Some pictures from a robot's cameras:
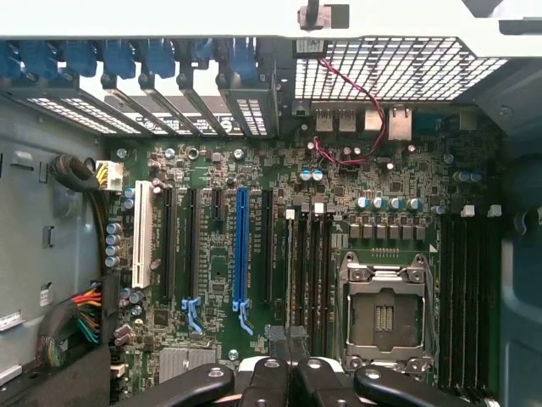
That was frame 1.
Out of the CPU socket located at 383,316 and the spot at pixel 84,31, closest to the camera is the spot at pixel 84,31.
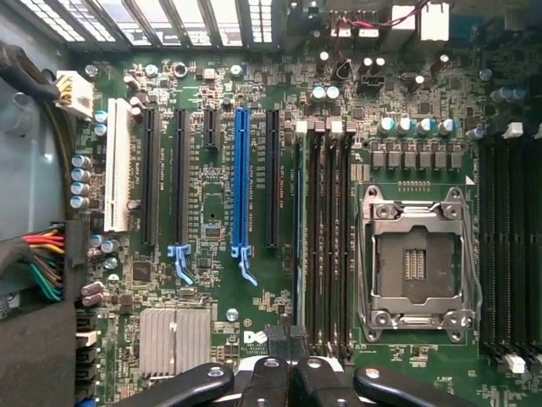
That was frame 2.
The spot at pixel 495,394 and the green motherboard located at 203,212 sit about 23 centimetres from each other.
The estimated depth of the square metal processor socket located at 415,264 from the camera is 22 centimetres.
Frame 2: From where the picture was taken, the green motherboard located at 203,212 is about 23 centimetres away.
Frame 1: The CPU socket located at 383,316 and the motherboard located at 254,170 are 16 centimetres apart.
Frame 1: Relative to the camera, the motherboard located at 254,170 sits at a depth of 28 centimetres.
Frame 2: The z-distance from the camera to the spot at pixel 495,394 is 22 centimetres.
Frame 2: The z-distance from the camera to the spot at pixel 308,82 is 23 centimetres.
